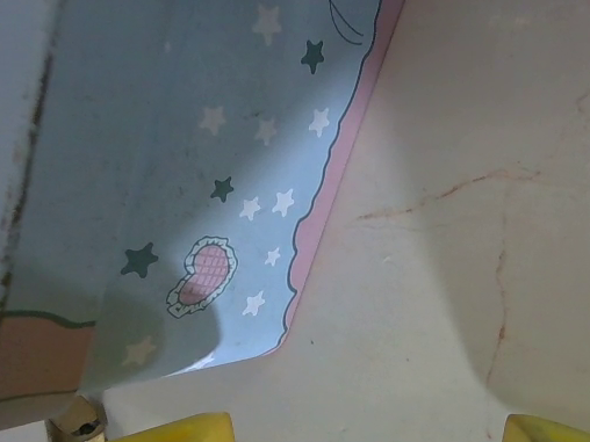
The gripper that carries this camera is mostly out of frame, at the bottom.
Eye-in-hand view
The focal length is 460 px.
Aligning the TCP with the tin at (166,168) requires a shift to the left.
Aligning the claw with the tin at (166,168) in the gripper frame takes 3.4 centimetres to the left and 5.4 centimetres up.
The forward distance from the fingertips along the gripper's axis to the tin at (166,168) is 0.7 centimetres.
